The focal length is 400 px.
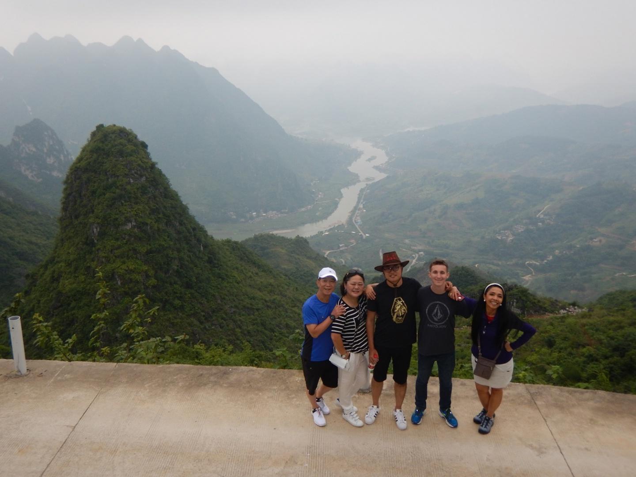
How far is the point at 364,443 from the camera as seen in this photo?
4168 mm

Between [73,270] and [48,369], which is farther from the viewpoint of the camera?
[73,270]

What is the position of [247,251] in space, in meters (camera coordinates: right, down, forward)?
(-6.99, 1.24, 39.03)

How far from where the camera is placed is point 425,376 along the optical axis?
434 centimetres

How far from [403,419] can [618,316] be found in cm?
1461

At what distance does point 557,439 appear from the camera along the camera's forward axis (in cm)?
422

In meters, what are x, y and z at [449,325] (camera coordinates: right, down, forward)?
(1.37, 0.91, 4.14)

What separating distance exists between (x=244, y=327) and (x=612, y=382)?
19.3 metres

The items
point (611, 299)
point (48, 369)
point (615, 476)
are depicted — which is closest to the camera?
point (615, 476)

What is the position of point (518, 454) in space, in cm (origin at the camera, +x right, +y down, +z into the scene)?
(203, 219, 402)

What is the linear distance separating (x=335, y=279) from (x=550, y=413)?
3053 mm

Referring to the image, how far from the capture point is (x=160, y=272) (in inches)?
898

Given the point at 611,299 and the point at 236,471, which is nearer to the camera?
the point at 236,471

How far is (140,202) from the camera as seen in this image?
81.1 ft

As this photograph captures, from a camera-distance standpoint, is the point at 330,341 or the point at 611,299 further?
the point at 611,299

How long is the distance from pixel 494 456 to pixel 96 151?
28.5m

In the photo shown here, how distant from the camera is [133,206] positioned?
78.8 ft

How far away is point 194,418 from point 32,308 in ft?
69.7

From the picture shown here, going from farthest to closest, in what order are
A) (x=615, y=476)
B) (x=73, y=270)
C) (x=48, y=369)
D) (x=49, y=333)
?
(x=73, y=270), (x=49, y=333), (x=48, y=369), (x=615, y=476)

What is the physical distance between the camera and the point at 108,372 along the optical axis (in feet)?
17.8

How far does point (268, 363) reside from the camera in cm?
743

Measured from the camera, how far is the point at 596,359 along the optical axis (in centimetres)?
834

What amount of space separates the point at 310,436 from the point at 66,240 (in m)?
24.9
